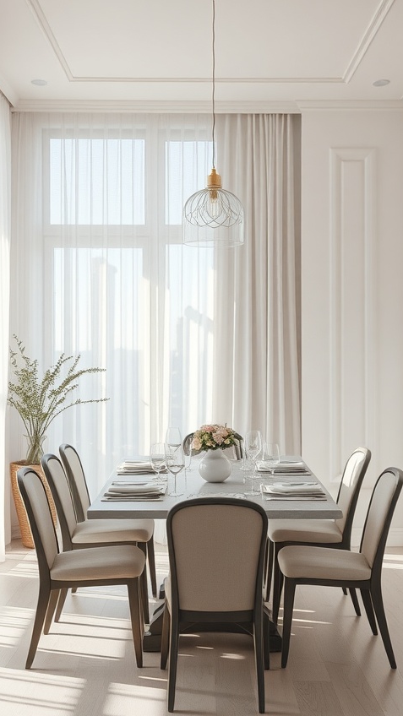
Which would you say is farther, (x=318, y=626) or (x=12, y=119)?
(x=12, y=119)

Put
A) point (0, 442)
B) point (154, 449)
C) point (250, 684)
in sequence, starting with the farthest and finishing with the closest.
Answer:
point (0, 442), point (154, 449), point (250, 684)

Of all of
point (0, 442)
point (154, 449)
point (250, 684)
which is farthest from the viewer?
point (0, 442)

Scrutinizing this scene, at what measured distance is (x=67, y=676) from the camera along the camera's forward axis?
3.10m

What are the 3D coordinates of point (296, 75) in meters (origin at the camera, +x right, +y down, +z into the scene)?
(0.63, -1.88, 4.74)

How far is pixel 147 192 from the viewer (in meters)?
5.38

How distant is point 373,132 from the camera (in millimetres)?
5203

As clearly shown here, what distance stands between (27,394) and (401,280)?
2787 millimetres

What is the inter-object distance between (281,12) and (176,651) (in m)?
3.18

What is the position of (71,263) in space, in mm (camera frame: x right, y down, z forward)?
(-969, -702, 5370)

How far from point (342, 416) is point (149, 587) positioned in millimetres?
1869

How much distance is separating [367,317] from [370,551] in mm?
2352

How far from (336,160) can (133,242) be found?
161 cm

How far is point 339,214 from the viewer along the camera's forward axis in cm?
521

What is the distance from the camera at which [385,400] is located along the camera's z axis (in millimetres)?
5234

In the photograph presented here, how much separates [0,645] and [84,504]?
2.91 ft

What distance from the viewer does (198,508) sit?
8.90ft

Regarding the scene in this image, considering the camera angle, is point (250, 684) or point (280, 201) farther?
point (280, 201)

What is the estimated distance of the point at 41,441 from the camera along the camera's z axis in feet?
16.8

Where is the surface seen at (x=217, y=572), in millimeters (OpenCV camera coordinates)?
(61, 821, 2782)

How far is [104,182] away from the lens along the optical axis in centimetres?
537

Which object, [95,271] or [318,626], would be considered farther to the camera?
[95,271]

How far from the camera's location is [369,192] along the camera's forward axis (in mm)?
5200
